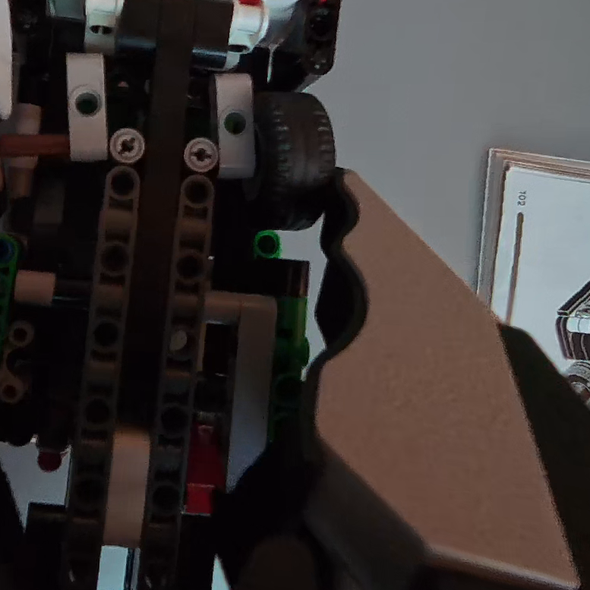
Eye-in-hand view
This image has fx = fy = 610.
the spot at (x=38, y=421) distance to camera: 127 millimetres
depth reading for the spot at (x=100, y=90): 118 millimetres
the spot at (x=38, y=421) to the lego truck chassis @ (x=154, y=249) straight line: 46 millimetres
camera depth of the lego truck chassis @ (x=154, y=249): 126 millimetres
